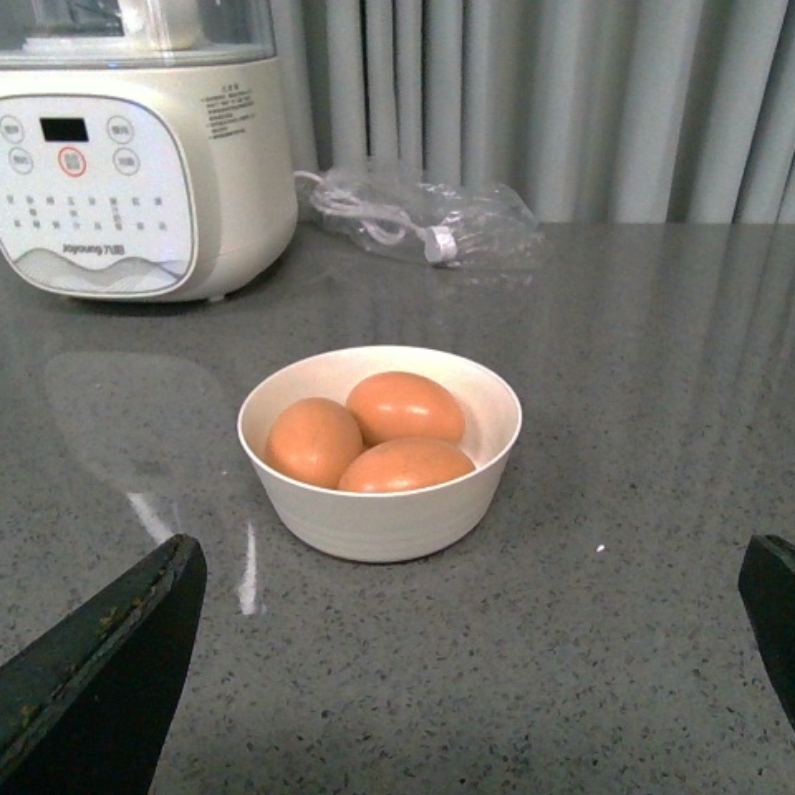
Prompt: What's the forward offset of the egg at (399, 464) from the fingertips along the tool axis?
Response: 0.128 metres

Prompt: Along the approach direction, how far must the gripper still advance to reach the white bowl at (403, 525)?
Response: 0.110 metres

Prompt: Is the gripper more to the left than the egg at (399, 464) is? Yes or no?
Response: No

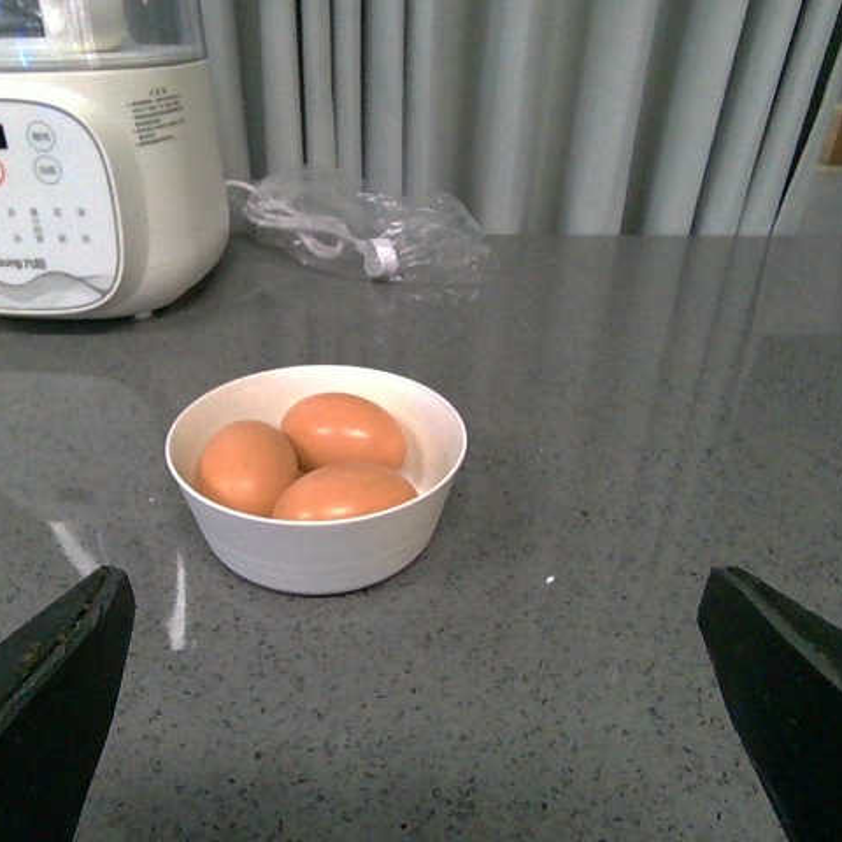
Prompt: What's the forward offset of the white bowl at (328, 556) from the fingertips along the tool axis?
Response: 0.109 metres

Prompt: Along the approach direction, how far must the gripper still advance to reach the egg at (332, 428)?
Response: 0.178 metres

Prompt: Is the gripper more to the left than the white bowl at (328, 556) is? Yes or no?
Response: No

